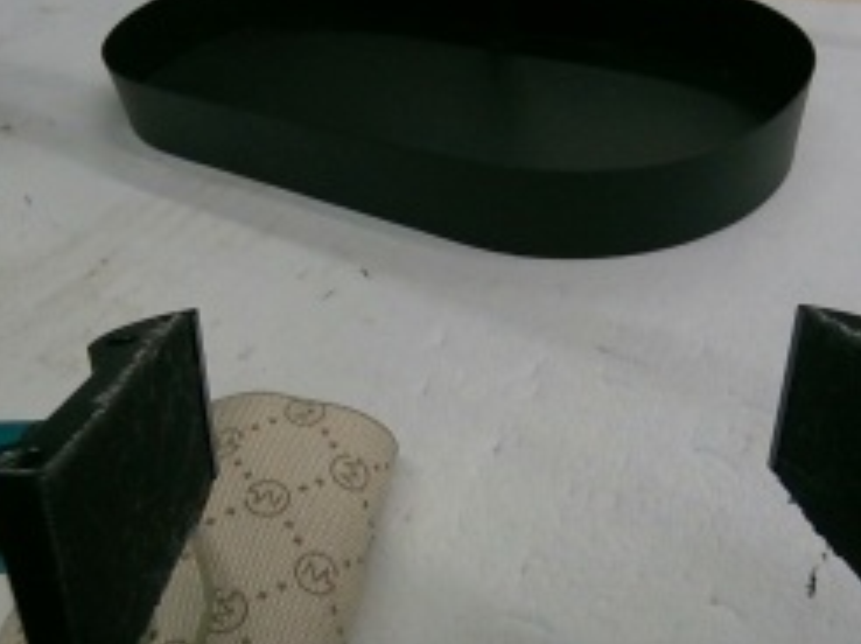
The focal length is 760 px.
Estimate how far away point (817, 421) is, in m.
0.101
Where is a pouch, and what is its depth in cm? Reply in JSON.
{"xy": [271, 554], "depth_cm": 13.7}
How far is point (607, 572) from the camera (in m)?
0.155
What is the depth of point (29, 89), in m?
0.380
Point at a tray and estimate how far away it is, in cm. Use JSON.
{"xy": [481, 201], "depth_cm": 22.8}
